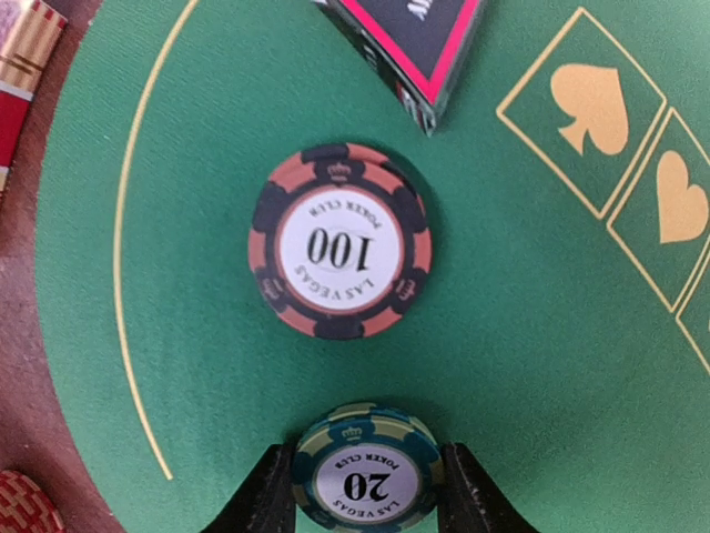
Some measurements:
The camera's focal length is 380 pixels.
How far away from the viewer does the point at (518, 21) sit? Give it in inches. 3.4
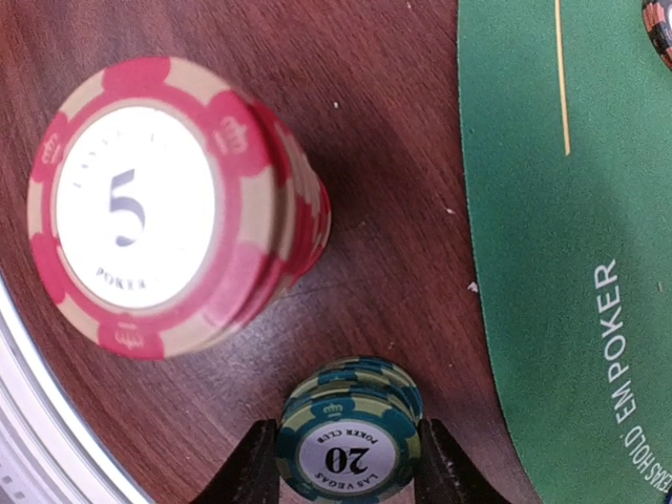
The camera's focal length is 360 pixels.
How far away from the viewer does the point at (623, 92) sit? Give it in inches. 3.5
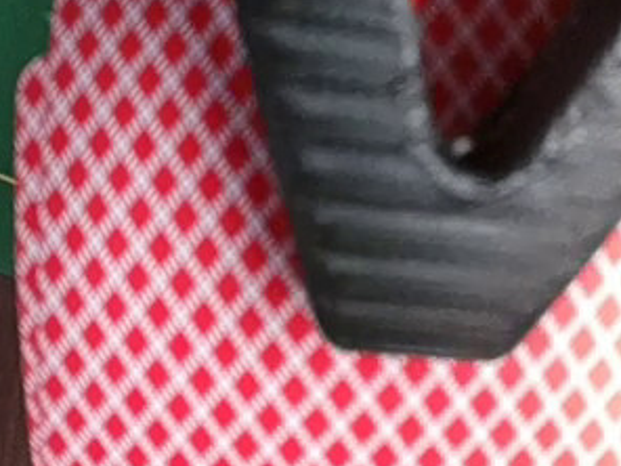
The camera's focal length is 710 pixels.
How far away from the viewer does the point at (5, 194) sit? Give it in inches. 10.3
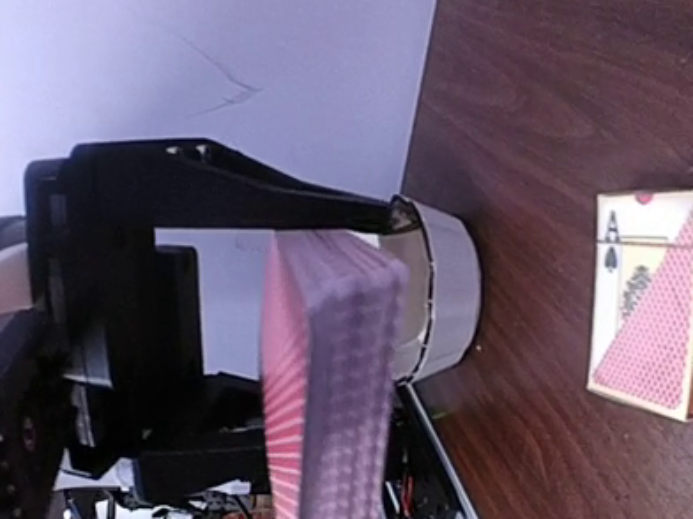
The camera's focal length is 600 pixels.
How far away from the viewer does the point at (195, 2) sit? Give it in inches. 19.8
